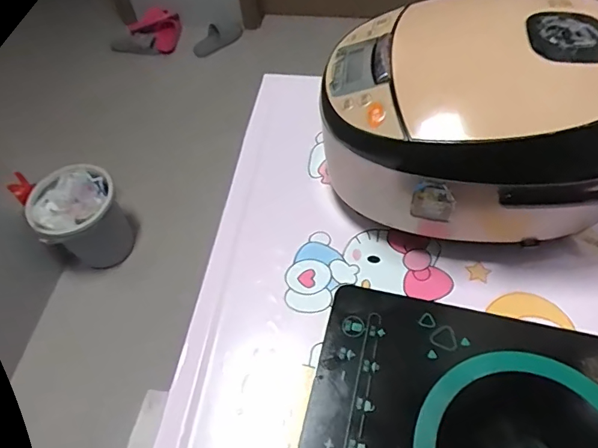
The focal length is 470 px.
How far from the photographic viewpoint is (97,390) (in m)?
1.43

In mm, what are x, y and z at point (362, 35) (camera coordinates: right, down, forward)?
(76, -224, 551)

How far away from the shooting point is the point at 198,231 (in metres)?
1.53

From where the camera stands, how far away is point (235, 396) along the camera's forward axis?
19.84 inches

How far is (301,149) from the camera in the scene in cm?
67.2

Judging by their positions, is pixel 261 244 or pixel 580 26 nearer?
pixel 580 26

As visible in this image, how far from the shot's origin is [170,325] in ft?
4.96

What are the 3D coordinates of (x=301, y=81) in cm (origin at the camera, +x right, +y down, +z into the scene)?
(0.4, -23.2, 75.5)

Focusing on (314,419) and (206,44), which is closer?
(314,419)

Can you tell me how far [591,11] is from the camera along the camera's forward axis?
0.47 meters

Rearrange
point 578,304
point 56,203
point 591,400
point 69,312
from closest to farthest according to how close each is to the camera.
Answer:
point 591,400 < point 578,304 < point 56,203 < point 69,312

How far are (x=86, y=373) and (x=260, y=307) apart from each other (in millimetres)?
1129

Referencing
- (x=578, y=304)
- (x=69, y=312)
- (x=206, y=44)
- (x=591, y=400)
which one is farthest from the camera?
(x=206, y=44)

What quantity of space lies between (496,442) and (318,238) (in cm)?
29.7

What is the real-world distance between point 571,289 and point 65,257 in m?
1.39

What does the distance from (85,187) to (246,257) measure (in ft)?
3.07

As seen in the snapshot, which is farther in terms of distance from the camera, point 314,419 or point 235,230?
point 235,230

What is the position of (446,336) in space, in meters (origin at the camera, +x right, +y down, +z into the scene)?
(0.152, 0.116, 0.481)

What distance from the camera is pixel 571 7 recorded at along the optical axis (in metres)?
0.47

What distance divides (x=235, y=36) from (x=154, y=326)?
4.611 feet

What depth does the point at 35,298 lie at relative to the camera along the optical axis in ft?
4.49

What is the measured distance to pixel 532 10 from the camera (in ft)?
1.55

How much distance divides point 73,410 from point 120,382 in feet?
0.48
